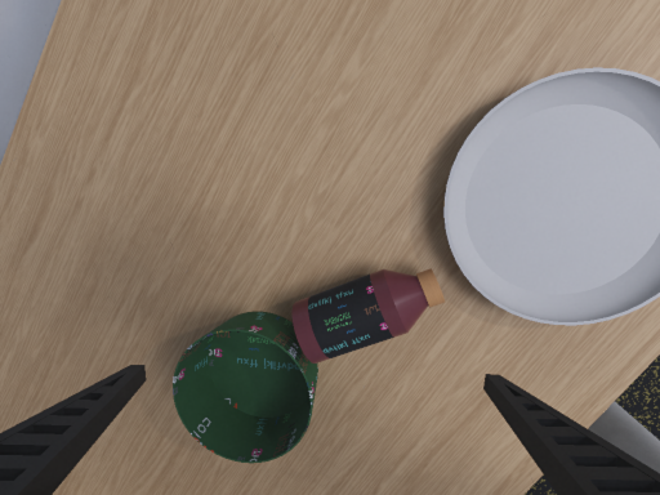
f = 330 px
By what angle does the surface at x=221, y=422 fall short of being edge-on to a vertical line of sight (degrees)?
5
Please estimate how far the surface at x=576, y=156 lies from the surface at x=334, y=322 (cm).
23.8
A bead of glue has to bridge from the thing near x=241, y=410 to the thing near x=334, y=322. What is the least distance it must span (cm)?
0.7
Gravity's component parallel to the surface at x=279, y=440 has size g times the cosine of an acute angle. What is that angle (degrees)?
5
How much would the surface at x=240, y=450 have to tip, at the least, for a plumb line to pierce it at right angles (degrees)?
85
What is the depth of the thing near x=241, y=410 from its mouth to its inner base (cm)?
5.4
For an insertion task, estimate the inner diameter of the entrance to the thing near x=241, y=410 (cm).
12.4
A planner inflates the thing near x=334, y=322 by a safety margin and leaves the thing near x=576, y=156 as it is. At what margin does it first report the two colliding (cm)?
2.1
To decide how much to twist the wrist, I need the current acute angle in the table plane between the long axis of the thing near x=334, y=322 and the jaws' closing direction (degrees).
25
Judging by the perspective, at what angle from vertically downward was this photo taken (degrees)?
12
